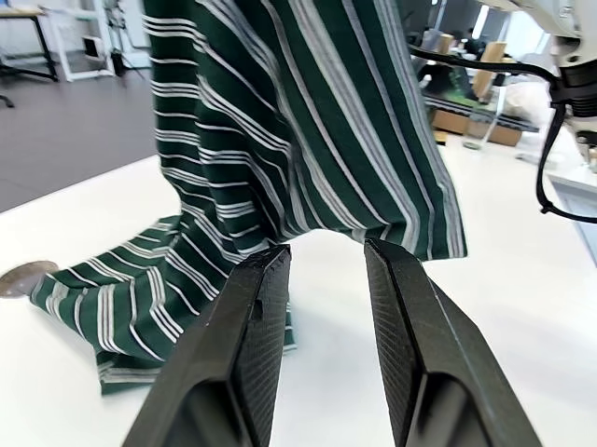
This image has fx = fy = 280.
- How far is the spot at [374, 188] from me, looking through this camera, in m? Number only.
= 0.126
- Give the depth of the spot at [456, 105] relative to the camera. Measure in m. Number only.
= 0.773
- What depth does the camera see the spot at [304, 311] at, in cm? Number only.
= 27.2
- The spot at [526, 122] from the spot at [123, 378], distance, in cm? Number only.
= 101.2
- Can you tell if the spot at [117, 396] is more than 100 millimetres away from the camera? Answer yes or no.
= Yes
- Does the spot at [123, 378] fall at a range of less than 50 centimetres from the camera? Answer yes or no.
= Yes
